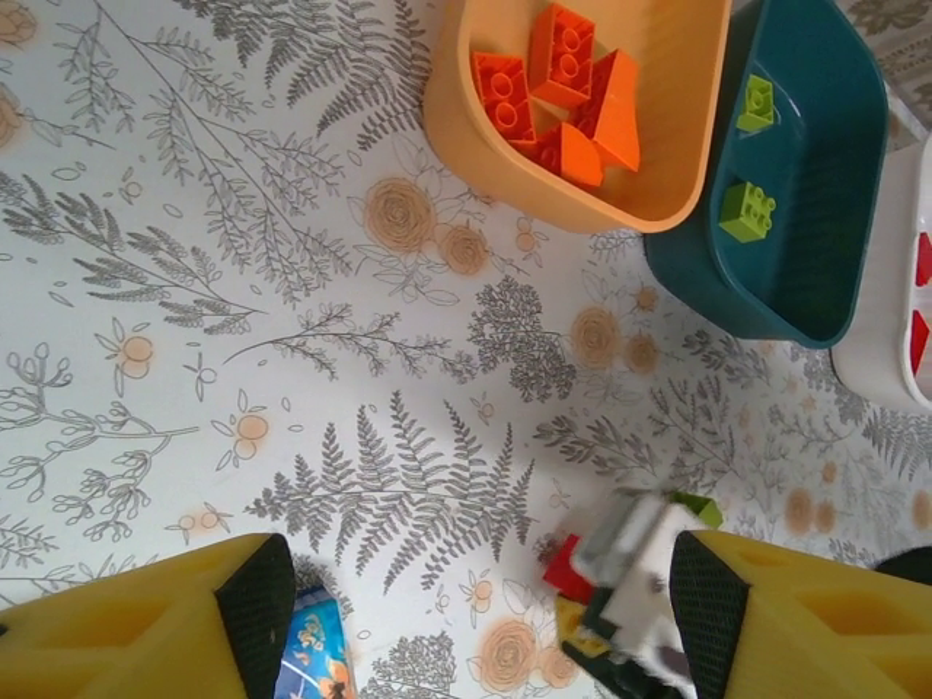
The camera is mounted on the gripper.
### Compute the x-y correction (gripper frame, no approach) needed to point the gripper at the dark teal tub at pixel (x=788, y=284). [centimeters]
You'd move 24.4 centimeters to the right and 7.3 centimeters down.

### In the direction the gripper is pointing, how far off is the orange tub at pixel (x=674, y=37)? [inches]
13.7 inches in the pointing direction.

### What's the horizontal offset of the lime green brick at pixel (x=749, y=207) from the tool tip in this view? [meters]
It comes to 0.199 meters to the right.

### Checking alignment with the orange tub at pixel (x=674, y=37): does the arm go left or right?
For the orange tub at pixel (x=674, y=37), it's right.

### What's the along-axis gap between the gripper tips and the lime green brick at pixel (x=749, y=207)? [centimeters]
Still 34.4 centimeters.

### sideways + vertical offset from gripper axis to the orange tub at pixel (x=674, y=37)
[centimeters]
Aligning the claw with the orange tub at pixel (x=674, y=37) in the tool frame takes 12.9 centimeters to the right and 9.6 centimeters up.

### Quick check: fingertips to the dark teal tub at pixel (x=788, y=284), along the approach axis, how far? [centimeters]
Roughly 34.8 centimeters.

